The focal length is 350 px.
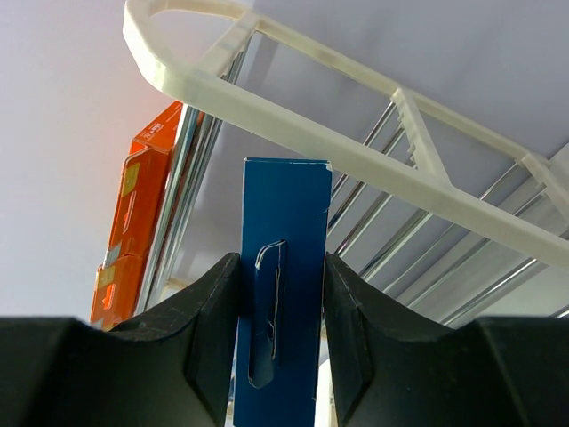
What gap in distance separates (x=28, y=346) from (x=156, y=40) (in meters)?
0.21

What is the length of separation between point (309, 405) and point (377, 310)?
0.08 m

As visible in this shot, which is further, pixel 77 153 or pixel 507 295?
pixel 77 153

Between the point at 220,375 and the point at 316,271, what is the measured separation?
5.2 cm

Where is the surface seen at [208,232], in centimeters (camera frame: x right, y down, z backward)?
(-11.1, 3.0, -52.7)

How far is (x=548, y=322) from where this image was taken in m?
0.03

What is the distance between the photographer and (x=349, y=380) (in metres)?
0.08

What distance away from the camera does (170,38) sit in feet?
1.16

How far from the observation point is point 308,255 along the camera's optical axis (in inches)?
5.18

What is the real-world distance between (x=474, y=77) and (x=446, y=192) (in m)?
0.20

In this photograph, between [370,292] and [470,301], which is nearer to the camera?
[370,292]

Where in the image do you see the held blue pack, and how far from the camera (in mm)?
(284, 205), 129 mm

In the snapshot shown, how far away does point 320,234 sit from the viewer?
0.13m

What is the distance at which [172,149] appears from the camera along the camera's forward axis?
8.78 inches

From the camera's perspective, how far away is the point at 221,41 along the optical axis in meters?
0.24

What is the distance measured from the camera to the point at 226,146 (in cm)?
42.6

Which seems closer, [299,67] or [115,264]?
[115,264]

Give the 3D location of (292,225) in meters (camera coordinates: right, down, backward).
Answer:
(0.004, 0.005, -0.130)
